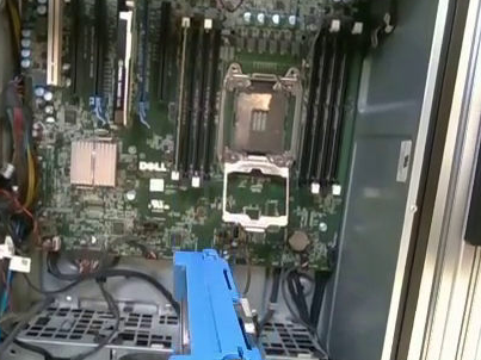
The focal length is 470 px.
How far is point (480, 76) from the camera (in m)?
0.48
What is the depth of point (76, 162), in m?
0.47
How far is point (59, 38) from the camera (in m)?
0.44
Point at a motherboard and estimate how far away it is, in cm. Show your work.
Pixel: (190, 76)
Opposite edges: (27, 90), (354, 110)
Size in pixels = sqrt((354 - 27)**2 + (110 - 90)**2) = 328 px
Physical size ~ 32.1 cm
Distance from the camera = focal length * physical size / size in pixels = 470 * 32.1 / 328 = 46.0 cm
